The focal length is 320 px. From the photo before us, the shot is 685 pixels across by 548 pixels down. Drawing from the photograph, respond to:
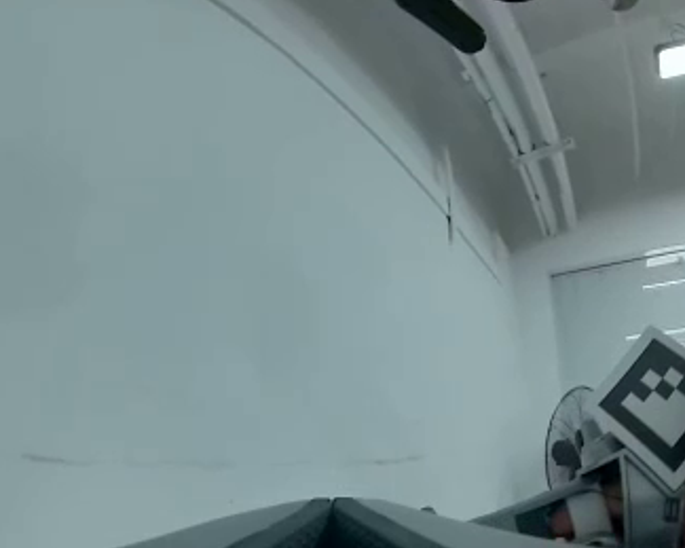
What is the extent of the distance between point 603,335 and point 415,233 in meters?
1.73

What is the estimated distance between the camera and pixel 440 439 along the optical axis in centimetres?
95.9

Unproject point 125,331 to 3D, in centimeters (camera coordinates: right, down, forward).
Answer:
(-31.8, 7.2, 40.6)

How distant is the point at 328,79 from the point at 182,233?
83.6 centimetres

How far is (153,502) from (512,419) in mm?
1931

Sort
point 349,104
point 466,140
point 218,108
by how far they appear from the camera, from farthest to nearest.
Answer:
point 466,140, point 349,104, point 218,108

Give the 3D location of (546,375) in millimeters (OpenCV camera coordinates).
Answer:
(1435, 651, 1941)

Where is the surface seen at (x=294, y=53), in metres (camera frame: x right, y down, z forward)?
(-0.143, -0.711, 0.958)

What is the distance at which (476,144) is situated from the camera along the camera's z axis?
2.46 m

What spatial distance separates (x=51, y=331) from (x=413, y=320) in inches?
36.51

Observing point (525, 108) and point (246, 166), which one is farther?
point (525, 108)

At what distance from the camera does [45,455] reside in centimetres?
26.9

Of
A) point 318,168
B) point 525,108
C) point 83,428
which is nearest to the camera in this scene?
point 83,428

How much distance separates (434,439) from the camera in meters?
0.93

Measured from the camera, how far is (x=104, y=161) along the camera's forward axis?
45.0 centimetres

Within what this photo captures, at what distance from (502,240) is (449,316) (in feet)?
4.92

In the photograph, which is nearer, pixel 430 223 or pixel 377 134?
pixel 377 134

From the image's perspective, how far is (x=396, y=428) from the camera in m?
0.80

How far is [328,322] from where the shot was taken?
723mm

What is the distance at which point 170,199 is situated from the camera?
524 millimetres

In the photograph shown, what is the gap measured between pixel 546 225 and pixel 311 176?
2.22 meters

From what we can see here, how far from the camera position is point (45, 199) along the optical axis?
368 mm

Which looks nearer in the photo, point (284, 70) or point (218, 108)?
point (218, 108)
